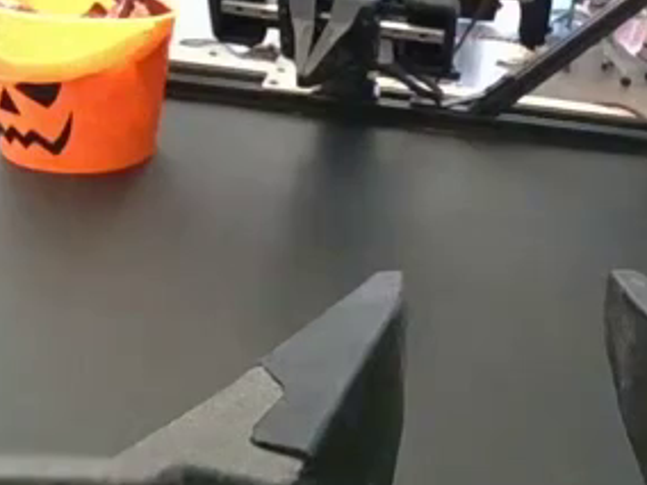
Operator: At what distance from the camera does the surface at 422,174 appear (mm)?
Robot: Approximately 620mm.
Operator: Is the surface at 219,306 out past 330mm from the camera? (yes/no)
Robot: Yes.
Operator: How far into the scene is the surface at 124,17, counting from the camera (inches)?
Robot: 21.4in, roughly.
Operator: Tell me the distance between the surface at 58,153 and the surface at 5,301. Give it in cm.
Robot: Roughly 16.9cm in a straight line.
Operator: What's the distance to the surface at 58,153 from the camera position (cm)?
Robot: Depth: 55.4cm.
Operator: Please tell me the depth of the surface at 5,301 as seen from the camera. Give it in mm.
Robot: It's roughly 415mm from the lens.
